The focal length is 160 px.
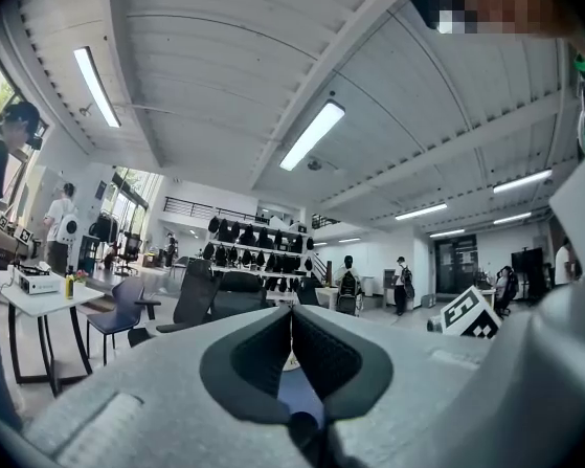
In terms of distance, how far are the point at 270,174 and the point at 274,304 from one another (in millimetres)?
2791

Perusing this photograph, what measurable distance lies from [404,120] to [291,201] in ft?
9.30

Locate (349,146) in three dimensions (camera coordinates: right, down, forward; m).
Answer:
(0.831, -1.294, 2.067)

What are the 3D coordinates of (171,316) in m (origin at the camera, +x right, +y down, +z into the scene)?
(-1.920, 1.324, 2.004)

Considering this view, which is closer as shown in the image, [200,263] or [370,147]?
[200,263]

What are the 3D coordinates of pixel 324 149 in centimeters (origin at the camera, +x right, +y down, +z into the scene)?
(49.5, -129.7, 221.1)

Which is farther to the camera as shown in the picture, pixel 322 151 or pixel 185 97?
pixel 322 151

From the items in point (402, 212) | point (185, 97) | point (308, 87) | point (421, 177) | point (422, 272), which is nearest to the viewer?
point (308, 87)

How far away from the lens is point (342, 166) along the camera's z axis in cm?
259.0

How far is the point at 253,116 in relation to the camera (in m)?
1.70

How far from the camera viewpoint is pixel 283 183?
3.37 m

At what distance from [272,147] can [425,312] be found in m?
6.04

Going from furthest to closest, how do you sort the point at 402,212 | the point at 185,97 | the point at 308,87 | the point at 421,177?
the point at 402,212 > the point at 421,177 > the point at 185,97 > the point at 308,87

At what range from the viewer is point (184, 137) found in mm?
2025

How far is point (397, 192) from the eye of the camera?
3.11 metres

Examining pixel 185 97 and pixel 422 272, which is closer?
pixel 185 97

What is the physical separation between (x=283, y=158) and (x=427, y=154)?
2205mm

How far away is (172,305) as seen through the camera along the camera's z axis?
2402mm

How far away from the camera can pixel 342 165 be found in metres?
2.56

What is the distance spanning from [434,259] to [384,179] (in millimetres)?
5372

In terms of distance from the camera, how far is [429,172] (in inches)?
87.99

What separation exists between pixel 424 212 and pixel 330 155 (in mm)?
2559

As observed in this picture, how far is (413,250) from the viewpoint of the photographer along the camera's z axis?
4.48 metres
